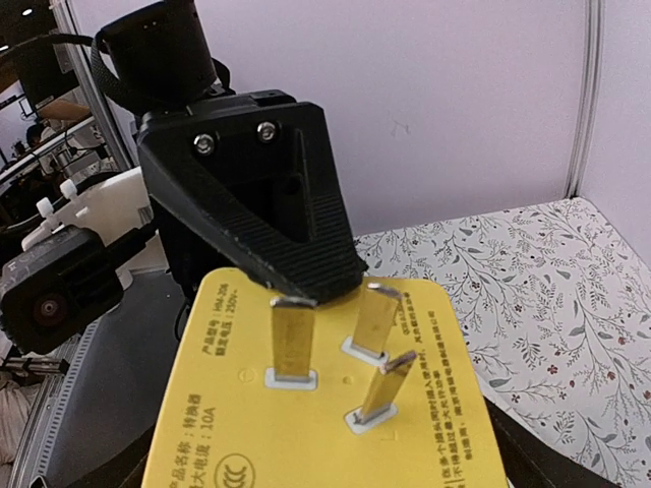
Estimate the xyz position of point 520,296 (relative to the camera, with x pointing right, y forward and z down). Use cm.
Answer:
(33.7, 53.8, 9.5)

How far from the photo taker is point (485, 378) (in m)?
0.445

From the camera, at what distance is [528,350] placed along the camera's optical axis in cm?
46.0

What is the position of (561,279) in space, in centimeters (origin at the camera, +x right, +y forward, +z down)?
(43.5, 54.1, 6.8)

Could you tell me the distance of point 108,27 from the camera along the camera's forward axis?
123 mm

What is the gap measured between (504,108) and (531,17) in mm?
204

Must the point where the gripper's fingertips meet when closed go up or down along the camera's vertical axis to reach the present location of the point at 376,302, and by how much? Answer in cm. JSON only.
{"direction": "up", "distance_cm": 4.1}

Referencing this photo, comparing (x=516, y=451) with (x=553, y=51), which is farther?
(x=553, y=51)

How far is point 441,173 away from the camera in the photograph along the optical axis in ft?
2.364

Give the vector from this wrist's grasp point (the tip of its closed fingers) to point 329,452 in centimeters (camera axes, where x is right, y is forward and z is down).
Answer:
(-0.1, -3.8, -1.5)

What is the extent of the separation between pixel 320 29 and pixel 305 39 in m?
0.032

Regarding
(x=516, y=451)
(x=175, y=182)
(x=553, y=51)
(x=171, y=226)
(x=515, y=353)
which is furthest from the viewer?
(x=553, y=51)

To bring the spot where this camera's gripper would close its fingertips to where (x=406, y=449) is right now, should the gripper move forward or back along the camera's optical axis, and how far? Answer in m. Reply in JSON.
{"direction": "back", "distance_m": 0.037}

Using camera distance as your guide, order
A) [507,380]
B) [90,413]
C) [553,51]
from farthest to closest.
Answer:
[553,51] > [90,413] > [507,380]

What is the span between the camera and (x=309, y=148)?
0.108m

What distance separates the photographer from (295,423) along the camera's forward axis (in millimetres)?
59

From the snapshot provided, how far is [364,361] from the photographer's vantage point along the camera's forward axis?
7.0 cm

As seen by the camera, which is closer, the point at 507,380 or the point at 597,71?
the point at 507,380

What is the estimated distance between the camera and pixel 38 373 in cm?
57.7

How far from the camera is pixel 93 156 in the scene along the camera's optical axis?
70.0 centimetres

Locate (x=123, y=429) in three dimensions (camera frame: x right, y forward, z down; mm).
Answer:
(-352, 468, 324)

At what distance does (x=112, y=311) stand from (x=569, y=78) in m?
1.163

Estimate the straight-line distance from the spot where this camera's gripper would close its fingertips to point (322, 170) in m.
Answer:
0.075

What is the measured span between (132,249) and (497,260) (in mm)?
635

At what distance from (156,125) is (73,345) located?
2.660 feet

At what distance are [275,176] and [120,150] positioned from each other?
67.2cm

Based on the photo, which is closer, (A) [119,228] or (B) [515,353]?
(A) [119,228]
